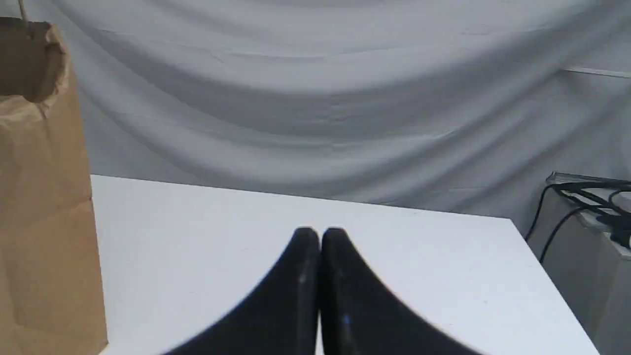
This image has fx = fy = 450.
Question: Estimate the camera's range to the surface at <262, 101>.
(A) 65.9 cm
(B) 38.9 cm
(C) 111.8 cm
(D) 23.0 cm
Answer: C

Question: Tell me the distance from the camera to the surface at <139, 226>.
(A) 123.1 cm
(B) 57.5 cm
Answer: B

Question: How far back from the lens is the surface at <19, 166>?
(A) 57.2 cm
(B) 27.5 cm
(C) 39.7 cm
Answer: B

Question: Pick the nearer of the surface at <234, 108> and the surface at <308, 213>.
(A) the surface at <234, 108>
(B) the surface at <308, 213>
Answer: B

